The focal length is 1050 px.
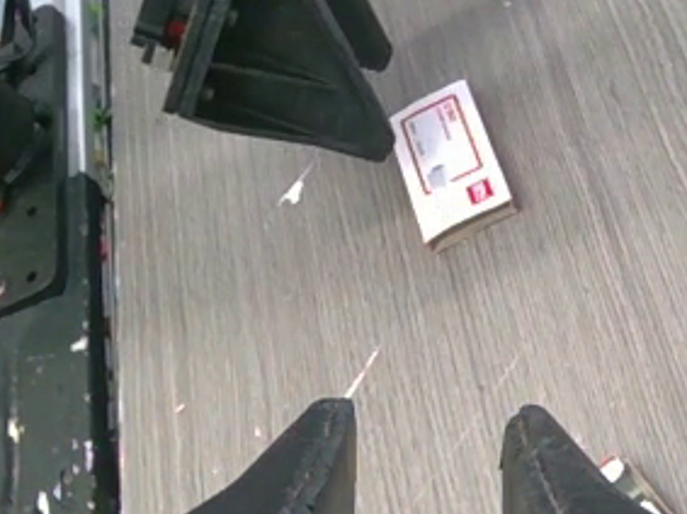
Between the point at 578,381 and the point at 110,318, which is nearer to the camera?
the point at 578,381

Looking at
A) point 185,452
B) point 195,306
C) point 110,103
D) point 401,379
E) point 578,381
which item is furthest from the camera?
point 110,103

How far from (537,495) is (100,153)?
0.489m

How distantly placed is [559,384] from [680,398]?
1.77 inches

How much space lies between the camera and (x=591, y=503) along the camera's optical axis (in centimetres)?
9.9

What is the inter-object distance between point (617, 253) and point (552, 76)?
0.307 feet

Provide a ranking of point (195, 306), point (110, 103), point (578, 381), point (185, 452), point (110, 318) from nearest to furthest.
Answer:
1. point (578, 381)
2. point (185, 452)
3. point (195, 306)
4. point (110, 318)
5. point (110, 103)

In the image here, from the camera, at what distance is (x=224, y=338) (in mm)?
462

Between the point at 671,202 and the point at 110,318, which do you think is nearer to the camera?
the point at 671,202

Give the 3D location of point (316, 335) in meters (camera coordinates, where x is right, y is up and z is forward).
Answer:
(-0.010, -0.033, 0.438)

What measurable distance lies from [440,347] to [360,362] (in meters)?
0.035

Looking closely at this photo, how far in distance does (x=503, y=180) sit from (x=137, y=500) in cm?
20.1

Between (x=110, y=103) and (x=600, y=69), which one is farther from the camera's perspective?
(x=110, y=103)

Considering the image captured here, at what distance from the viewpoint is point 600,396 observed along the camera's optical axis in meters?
0.364

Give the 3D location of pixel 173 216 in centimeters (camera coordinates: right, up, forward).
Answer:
(-7.9, 1.9, 51.2)

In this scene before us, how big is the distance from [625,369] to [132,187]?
0.276 m

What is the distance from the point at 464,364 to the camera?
39.7 cm

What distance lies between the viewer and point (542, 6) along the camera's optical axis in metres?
0.461

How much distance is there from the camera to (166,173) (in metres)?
0.528

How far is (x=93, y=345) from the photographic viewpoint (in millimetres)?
498

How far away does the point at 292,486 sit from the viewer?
0.108 metres

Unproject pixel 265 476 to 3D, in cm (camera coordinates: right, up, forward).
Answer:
(-0.8, -2.3, 11.2)

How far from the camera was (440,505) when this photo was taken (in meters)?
0.375
